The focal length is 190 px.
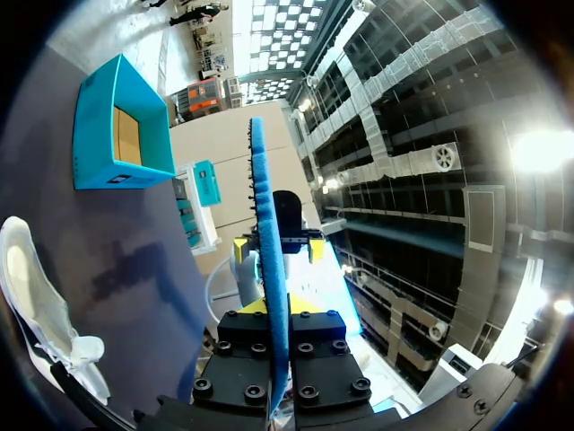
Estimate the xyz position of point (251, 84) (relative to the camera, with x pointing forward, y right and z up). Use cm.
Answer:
(649.9, -142.5, 574.7)

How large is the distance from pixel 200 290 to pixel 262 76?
8232mm

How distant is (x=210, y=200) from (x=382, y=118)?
4925 mm

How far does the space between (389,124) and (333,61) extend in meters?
3.038

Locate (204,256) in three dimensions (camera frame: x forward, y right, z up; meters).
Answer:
(2.054, -0.949, -0.425)

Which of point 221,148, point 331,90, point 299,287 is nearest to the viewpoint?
point 299,287

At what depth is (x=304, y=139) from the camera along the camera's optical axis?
309.80 inches

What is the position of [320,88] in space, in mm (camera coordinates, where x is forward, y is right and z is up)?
(5932, 1366, 5051)

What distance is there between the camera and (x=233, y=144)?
2.227 m

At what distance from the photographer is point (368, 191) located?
225.34 inches

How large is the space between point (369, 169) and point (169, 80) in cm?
574.9

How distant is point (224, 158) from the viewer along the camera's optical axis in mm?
2199

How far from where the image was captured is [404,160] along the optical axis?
3.712 meters

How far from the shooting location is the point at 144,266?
44.9cm

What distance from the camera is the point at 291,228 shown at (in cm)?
33.0

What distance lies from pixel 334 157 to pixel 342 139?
0.936 meters

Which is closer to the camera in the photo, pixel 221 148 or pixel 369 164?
pixel 221 148

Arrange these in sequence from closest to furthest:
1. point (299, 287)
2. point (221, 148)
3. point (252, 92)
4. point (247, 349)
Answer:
point (247, 349)
point (299, 287)
point (221, 148)
point (252, 92)

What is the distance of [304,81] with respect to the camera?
6625 millimetres

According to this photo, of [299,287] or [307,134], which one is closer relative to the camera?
[299,287]

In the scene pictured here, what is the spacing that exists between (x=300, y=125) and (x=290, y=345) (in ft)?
29.089

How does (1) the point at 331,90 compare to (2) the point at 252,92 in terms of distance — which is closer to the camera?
(1) the point at 331,90

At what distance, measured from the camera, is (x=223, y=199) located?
7.108ft
